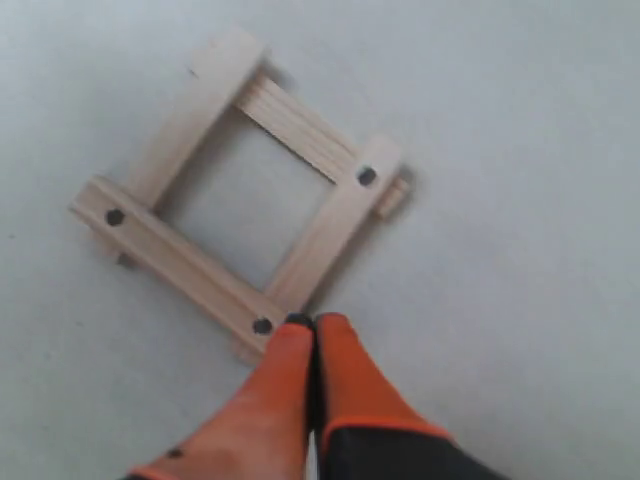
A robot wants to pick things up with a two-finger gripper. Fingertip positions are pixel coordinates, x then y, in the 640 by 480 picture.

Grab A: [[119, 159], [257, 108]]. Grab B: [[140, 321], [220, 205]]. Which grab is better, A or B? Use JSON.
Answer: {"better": "B", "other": "too_narrow"}

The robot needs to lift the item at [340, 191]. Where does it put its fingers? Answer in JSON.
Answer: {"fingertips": [[142, 117], [218, 175]]}

